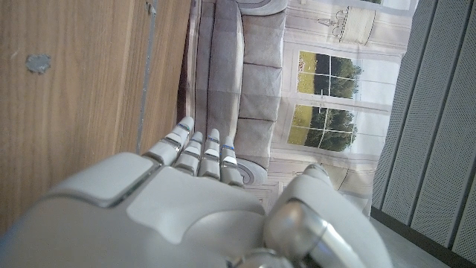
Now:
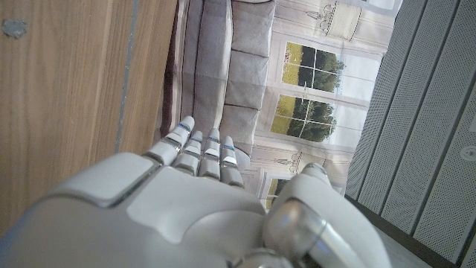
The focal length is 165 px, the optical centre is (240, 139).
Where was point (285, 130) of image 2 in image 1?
[302, 141]
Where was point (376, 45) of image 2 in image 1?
[394, 47]
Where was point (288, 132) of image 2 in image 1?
[306, 143]
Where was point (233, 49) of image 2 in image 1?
[245, 62]
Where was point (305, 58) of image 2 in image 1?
[319, 66]
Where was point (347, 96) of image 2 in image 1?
[367, 101]
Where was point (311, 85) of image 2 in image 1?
[328, 93]
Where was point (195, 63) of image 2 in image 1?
[207, 79]
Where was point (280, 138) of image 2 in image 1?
[298, 150]
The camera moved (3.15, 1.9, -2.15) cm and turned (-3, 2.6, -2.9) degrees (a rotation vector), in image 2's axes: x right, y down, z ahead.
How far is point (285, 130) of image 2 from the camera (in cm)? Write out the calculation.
Match in image 1: (302, 141)
Lens distortion: small
Without the rotation = (302, 141) rotated by (3, -2.6, 2.9) degrees = (294, 135)
Parallax in x = 294 − 285 = 9 px, too small to triangulate
Depth ≈ 69.6 cm
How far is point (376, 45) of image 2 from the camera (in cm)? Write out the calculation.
Match in image 1: (394, 47)
Lens distortion: small, but non-square pixels can throw off triangulation
Depth ≈ 67.9 cm
